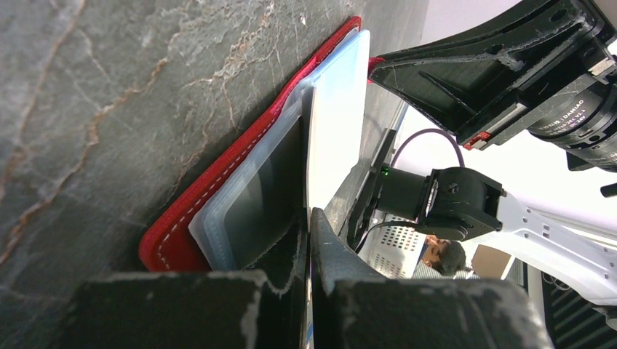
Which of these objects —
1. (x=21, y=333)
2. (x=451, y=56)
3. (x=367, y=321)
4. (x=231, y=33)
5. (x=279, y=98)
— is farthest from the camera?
(x=451, y=56)

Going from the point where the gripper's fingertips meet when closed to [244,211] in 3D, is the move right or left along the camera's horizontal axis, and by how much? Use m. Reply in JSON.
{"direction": "left", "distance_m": 0.021}

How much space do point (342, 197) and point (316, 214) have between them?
6.13 inches

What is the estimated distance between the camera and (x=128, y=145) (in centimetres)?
6.4

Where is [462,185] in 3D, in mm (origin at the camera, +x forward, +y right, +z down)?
(378, 179, 11)

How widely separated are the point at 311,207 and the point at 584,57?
0.561ft

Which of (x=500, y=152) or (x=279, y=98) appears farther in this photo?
(x=500, y=152)

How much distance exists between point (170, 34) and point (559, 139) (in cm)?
25.9

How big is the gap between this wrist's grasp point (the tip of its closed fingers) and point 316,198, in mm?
30

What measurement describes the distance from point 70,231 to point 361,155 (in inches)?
10.89

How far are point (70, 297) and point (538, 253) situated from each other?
0.451 meters

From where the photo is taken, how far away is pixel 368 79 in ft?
0.775

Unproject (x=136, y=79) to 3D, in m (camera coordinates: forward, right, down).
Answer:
(0.061, -0.035, -0.019)

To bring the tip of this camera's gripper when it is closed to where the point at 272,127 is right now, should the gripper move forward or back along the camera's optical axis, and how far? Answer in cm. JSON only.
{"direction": "back", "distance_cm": 4.1}

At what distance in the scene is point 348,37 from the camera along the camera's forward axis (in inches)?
6.41

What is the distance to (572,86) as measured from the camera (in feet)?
0.587

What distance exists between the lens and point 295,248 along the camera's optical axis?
0.095 m

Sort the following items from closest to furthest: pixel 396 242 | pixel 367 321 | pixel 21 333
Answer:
pixel 367 321 < pixel 21 333 < pixel 396 242

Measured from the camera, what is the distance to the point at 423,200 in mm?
399

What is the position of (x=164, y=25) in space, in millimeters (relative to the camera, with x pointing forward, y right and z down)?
(64, -30, -31)

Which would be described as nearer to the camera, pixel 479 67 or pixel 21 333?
pixel 21 333

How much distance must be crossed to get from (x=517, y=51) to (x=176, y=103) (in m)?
0.198

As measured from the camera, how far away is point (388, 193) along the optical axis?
410 mm

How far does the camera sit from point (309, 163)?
14.2 cm

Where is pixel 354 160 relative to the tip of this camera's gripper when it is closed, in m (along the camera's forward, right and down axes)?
(0.070, 0.030, -0.029)

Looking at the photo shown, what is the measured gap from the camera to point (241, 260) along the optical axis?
0.364 ft
